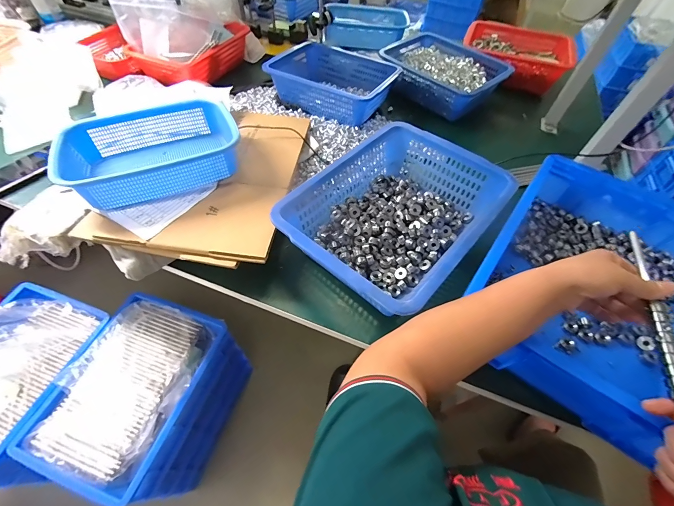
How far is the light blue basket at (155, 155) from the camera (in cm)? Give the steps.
Endpoints: (48, 174), (239, 138)
True span ≈ 36.0 cm
Span in pixels = √((239 − 48)² + (174 − 138)²) = 194 px
Focal length ≈ 300 px
Distance = focal length × true span ÷ span in pixels = 300 × 36.0 ÷ 194 = 55.7 cm
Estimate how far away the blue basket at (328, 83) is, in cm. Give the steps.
Endpoints: (262, 65), (385, 99)
True span ≈ 34.8 cm
Span in pixels = √((385 − 262)² + (99 − 65)²) = 128 px
Distance = focal length × true span ÷ span in pixels = 300 × 34.8 ÷ 128 = 81.6 cm
